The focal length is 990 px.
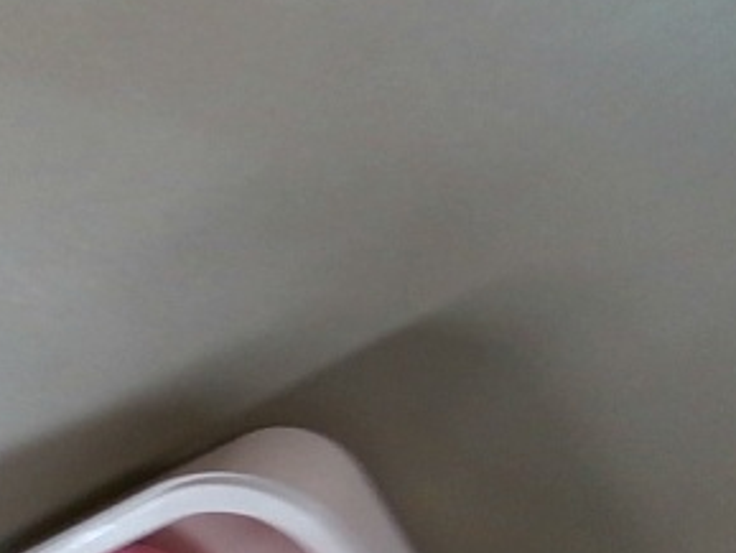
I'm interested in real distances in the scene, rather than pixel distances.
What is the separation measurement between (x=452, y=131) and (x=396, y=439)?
0.158m

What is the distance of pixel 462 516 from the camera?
1.686 ft

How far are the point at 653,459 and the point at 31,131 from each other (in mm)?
355

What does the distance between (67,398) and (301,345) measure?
137mm

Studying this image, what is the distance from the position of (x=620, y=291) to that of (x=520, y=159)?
3.10 inches

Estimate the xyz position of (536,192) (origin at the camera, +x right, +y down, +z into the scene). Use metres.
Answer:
(0.078, -0.038, 0.475)

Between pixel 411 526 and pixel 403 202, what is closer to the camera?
pixel 403 202

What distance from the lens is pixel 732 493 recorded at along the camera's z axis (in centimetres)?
49.3

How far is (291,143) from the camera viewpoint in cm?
48.6

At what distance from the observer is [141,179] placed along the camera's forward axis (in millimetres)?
499

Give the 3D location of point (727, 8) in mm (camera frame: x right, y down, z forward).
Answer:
(153, -114, 449)

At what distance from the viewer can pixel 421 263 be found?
489 mm

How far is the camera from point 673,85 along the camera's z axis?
18.04 inches

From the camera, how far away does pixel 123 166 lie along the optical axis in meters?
0.500

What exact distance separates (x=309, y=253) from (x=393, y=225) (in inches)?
1.74

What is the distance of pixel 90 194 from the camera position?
50.5 centimetres

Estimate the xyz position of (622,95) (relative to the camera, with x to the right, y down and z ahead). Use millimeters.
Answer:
(113, -80, 461)

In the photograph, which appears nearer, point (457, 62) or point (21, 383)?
point (457, 62)

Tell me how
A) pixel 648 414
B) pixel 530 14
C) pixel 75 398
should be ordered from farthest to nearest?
pixel 75 398 → pixel 648 414 → pixel 530 14

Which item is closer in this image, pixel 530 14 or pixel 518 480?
pixel 530 14

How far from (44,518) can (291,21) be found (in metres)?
0.307

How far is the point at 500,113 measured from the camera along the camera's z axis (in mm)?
470

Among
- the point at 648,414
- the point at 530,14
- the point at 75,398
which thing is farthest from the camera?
the point at 75,398
